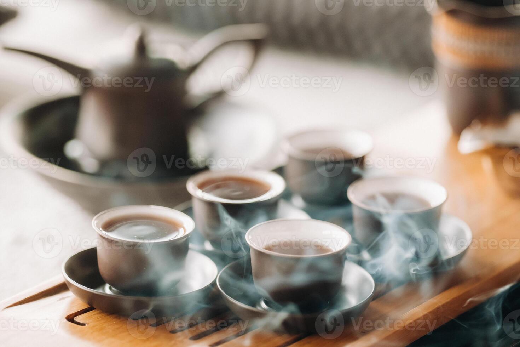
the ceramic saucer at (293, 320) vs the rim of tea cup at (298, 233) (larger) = ceramic saucer
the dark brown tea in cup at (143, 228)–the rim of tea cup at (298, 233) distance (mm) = 97
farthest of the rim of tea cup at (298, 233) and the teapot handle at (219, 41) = teapot handle
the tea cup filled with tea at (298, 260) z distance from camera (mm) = 500
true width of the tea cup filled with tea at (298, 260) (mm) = 55
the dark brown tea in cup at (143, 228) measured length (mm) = 51
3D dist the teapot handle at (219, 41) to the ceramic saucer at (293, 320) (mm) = 280
